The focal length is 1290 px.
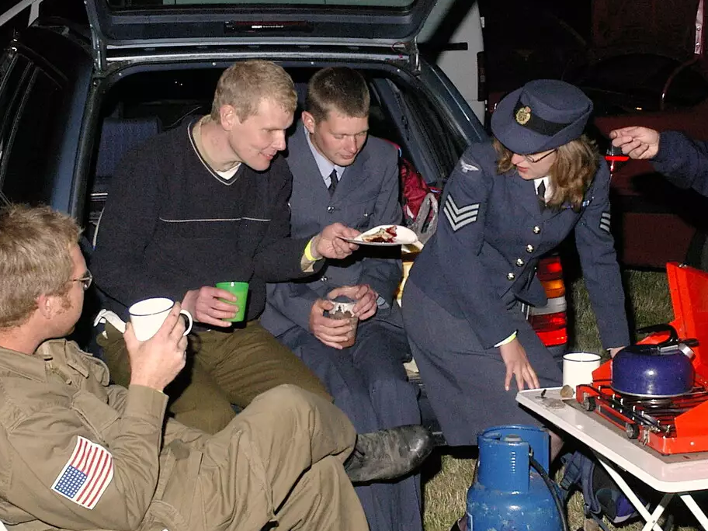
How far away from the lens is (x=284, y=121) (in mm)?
4244

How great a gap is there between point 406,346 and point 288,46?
1.16 meters

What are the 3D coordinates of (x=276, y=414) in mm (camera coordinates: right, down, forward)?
(-206, 399, 3463)

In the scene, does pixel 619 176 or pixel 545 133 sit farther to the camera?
pixel 619 176

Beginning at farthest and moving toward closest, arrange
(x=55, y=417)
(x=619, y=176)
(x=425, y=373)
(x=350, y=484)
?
(x=619, y=176), (x=425, y=373), (x=350, y=484), (x=55, y=417)

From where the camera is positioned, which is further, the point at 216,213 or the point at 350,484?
the point at 216,213

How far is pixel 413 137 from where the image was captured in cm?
512

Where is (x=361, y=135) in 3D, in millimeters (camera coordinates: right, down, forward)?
(27, -461, 4564)

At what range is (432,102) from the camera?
4.89 metres

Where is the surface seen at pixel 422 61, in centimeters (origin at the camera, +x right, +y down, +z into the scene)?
(26, -78, 489)

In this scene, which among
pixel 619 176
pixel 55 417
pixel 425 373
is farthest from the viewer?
pixel 619 176

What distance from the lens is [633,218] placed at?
24.1 feet

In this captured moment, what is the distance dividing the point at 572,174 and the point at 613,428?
0.95m

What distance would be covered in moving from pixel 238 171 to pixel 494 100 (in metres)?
4.39

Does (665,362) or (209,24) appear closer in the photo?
(665,362)

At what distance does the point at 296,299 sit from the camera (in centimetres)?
466

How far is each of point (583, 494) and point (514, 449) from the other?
40.9 inches

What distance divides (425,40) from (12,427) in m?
6.38

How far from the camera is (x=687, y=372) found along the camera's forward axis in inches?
136

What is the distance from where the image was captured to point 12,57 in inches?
239

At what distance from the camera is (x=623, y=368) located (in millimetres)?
3438

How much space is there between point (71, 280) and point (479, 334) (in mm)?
1463

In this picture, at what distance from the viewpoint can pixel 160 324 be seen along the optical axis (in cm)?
322
